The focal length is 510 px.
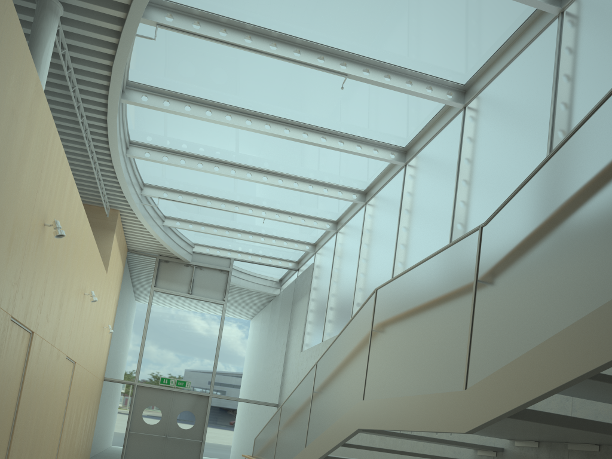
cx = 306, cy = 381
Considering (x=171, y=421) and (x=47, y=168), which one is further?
(x=171, y=421)

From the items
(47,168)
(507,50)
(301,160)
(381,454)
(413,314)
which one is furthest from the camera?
(301,160)

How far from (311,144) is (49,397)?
5487 mm

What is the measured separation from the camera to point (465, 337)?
302 centimetres

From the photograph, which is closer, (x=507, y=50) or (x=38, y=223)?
(x=38, y=223)

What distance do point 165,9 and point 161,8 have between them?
0.04m

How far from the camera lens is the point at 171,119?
803 cm

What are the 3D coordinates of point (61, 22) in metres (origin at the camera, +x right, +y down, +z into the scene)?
(-2.64, -3.87, 5.47)

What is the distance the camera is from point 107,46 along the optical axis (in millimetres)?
5801

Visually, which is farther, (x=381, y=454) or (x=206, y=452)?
(x=206, y=452)

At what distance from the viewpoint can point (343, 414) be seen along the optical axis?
15.7 ft

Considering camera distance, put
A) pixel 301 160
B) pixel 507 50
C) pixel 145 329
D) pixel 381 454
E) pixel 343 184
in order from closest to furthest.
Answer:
pixel 507 50, pixel 381 454, pixel 301 160, pixel 343 184, pixel 145 329

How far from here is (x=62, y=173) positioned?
230 inches

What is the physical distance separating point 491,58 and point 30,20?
5.26 metres

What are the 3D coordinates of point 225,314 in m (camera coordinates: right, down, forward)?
(-2.26, -1.88, 14.28)

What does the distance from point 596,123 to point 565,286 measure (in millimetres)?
740

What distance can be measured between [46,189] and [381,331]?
3867 mm

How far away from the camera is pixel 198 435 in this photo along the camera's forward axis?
1387cm

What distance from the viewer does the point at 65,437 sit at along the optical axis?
896 cm

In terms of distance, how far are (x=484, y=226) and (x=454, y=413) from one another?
112 cm

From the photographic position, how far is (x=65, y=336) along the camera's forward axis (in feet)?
24.7

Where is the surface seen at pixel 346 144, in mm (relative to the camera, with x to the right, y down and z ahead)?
(657, -3808, 8153)

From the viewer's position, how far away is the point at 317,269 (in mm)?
12912
